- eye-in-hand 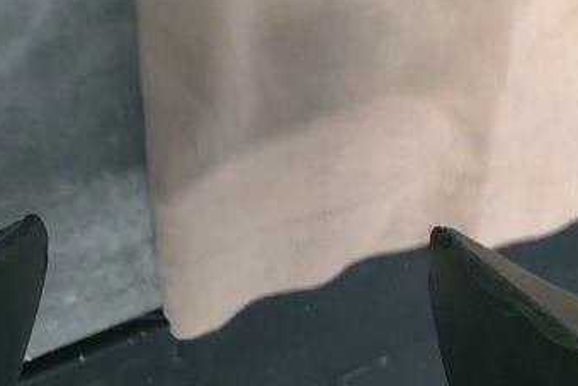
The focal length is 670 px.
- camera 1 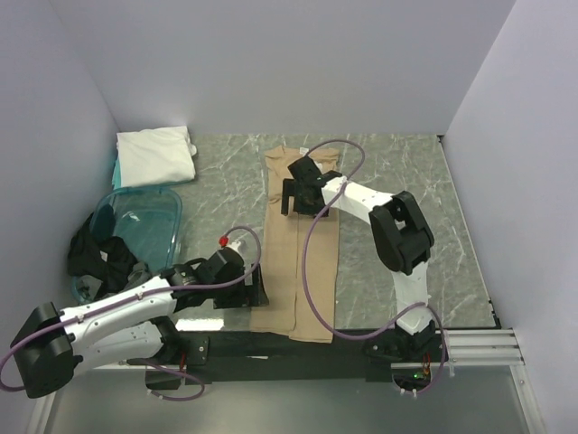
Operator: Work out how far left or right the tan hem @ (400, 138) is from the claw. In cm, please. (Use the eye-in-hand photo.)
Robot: Right by 5.2cm
